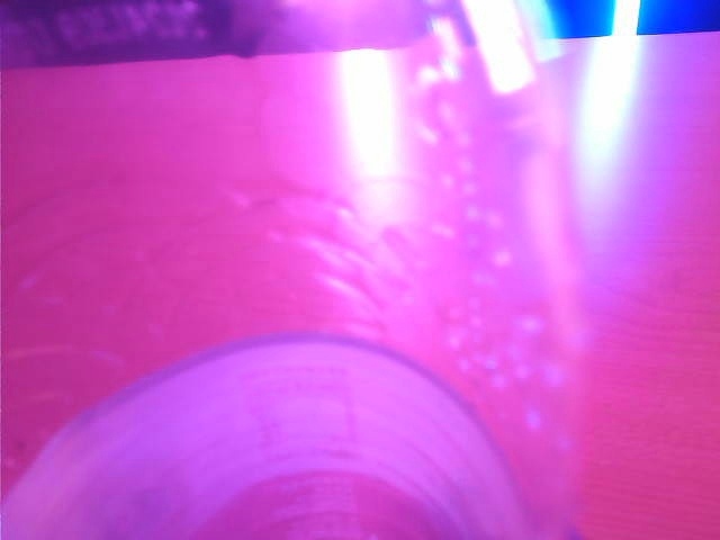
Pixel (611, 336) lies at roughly 24.3 centimeters from the camera.
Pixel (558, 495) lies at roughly 18.7 centimeters from the camera.
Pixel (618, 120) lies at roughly 42.3 centimeters from the camera.
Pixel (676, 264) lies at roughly 27.8 centimeters from the camera.
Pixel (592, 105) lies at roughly 45.2 centimeters from the camera.
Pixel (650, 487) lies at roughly 18.5 centimeters from the camera.
